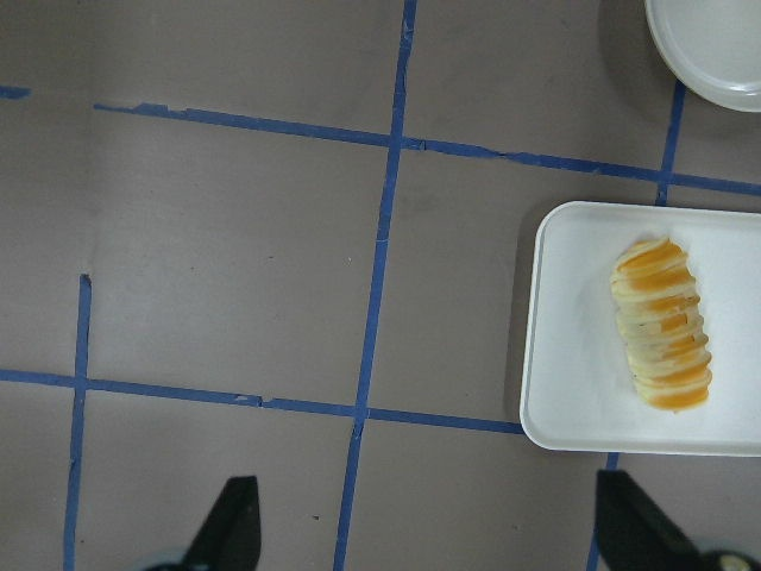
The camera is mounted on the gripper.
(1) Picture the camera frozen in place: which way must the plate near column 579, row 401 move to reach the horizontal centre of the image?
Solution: left
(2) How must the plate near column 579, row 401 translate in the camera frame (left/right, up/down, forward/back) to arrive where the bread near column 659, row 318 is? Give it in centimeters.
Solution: right: 5.0 centimetres / up: 7.7 centimetres / back: 4.4 centimetres
